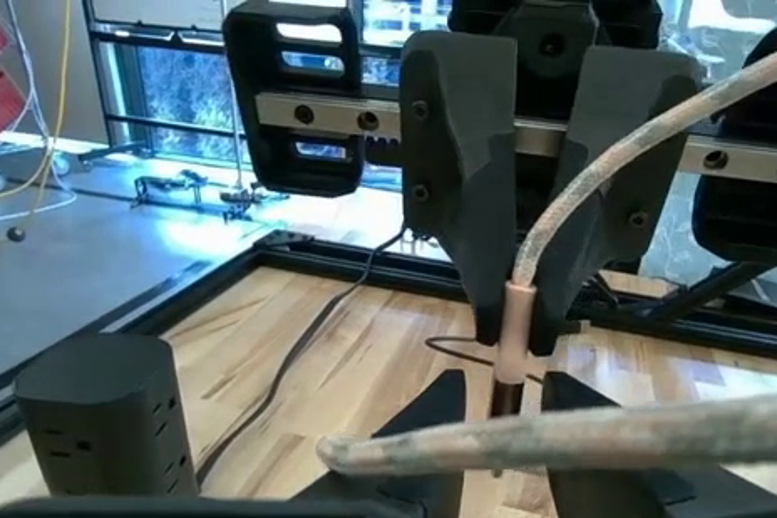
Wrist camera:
The gripper is lined up with the dark outlet tower at (97,421) once it moves 17.5 cm to the left and 7.9 cm down.
The distance from the camera to the dark outlet tower at (97,421) comes out to 24.9 cm.
